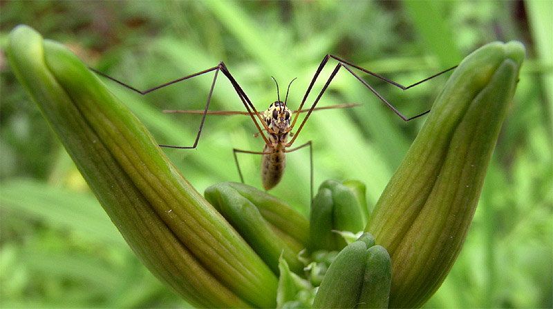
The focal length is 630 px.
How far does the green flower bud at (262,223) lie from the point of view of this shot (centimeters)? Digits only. 7.9
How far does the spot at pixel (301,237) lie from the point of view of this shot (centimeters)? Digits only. 8.4
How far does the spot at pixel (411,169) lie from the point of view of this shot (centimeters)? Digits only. 7.0
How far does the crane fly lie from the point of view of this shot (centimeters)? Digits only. 10.0
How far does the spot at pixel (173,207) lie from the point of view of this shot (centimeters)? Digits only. 7.1
